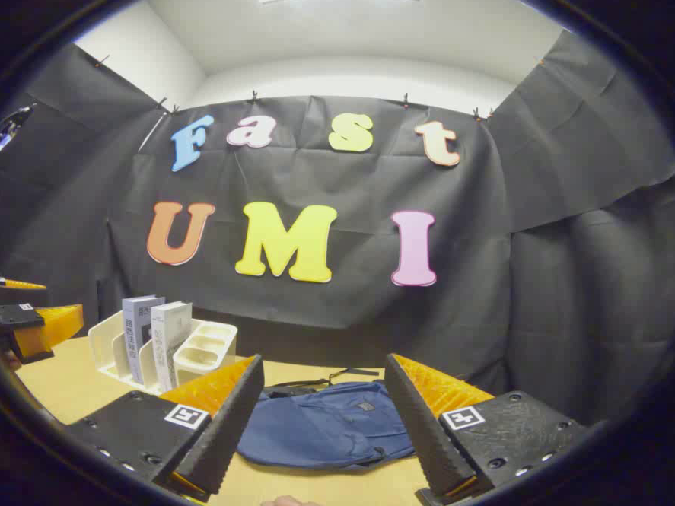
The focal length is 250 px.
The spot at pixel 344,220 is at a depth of 897 millimetres.
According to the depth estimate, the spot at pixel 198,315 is 808 millimetres from the camera.
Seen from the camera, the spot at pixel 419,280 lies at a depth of 804 millimetres.
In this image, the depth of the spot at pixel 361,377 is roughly 753 millimetres.
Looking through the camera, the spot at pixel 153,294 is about 798 millimetres away.
